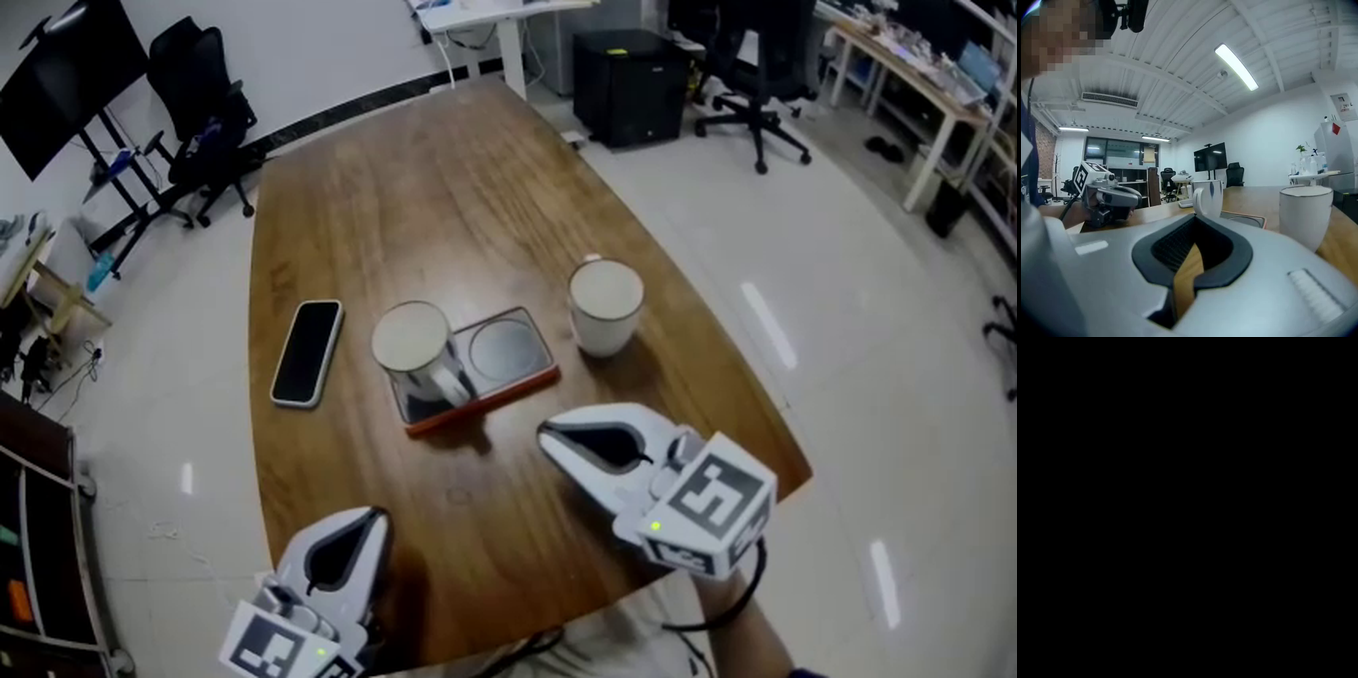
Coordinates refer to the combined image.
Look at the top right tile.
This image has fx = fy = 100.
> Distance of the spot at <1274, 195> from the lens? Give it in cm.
About 39.5 cm from the camera.
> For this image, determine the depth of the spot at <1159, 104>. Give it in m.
Somewhere near 2.616 m.
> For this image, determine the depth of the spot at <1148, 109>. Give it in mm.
Its depth is about 2777 mm.
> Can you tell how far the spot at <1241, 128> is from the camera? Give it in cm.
Depth: 249.0 cm.
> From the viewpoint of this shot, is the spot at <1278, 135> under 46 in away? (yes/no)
No
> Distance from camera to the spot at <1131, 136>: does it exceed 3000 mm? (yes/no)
Yes
